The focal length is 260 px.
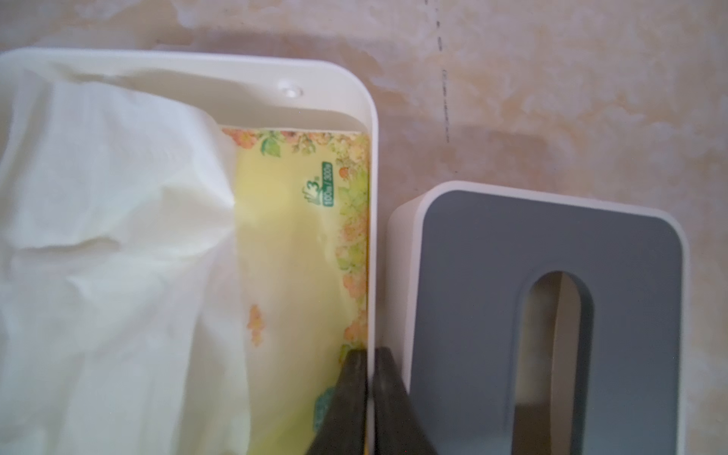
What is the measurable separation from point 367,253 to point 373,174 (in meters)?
0.03

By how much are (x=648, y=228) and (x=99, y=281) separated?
0.21 m

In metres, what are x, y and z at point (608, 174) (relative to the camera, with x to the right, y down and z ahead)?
(0.164, -0.031, 0.171)

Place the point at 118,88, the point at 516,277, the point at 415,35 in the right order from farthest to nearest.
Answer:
the point at 415,35 → the point at 516,277 → the point at 118,88

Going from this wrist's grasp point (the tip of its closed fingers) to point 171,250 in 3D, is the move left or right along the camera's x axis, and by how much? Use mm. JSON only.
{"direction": "left", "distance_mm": 61}

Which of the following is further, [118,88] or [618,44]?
[618,44]

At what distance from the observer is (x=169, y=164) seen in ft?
0.26

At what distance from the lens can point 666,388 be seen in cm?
10.3

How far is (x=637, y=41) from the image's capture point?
181mm

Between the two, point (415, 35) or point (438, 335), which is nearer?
point (438, 335)

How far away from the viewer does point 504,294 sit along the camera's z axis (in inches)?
3.97

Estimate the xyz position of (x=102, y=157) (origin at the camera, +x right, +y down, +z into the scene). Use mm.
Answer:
(-78, -19, 75)

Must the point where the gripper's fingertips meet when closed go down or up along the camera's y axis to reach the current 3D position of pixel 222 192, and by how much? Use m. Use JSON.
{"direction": "up", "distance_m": 0.060}

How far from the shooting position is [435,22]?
16.2 cm

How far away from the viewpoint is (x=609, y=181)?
170mm

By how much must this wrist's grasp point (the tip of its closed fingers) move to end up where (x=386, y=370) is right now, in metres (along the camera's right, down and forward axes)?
(0.006, -0.008, -0.016)

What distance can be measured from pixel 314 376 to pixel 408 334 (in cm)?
3.5

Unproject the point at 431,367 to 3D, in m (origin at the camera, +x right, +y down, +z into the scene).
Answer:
(0.023, 0.046, 0.089)

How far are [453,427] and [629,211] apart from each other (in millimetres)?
114

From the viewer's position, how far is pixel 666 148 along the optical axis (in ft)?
0.58

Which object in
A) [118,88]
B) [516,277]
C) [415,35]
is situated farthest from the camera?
[415,35]

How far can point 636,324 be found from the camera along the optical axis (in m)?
0.10

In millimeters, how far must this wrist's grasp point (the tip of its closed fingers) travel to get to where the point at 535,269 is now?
77

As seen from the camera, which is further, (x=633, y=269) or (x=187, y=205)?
(x=633, y=269)

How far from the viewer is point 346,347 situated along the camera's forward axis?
8.6cm

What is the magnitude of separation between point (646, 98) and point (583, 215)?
0.492 ft

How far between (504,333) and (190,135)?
12.6 cm
